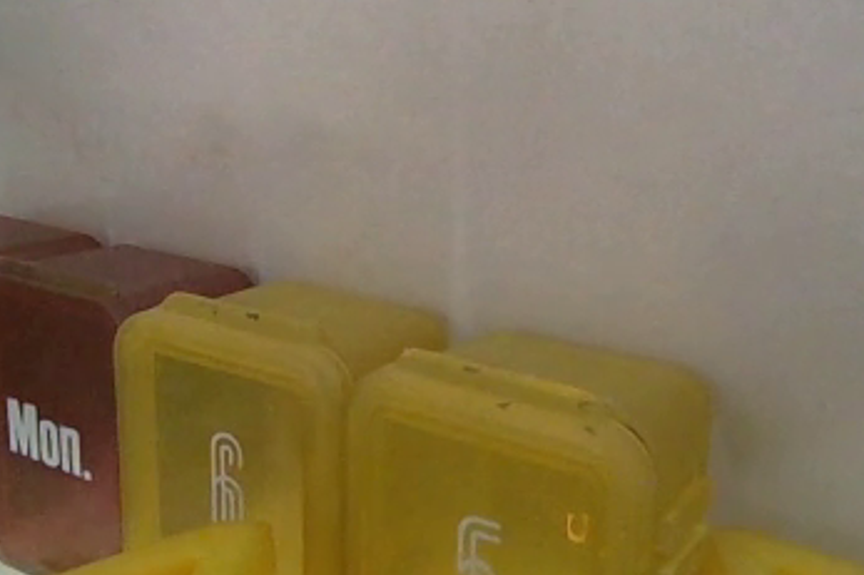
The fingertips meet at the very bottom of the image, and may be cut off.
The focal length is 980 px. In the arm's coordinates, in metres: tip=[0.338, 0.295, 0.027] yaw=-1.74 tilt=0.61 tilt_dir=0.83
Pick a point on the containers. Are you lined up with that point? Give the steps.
Containers: at (180, 421)
Going straight down, the gripper lands at: (487, 571)
Offset right in the image ≈ -0.027 m
Offset up in the image ≈ 0.014 m
Image right, in the arm's axes = (cos(yaw), sin(yaw)) = (cos(-1.74), sin(-1.74)) = (-0.168, -0.986)
Image up, in the arm's axes = (-sin(yaw), cos(yaw)) = (0.986, -0.168)
Move = offset right · image right + offset up · image up = -0.027 · (-0.168, -0.986) + 0.014 · (0.986, -0.168) = (0.018, 0.024) m
Goal = tip + move = (0.338, 0.295) + (0.018, 0.024) = (0.356, 0.319) m
Distance to move = √(0.018² + 0.024²) = 0.030 m
Lined up (within 0.02 m)? 0.030 ≥ 0.02, so no
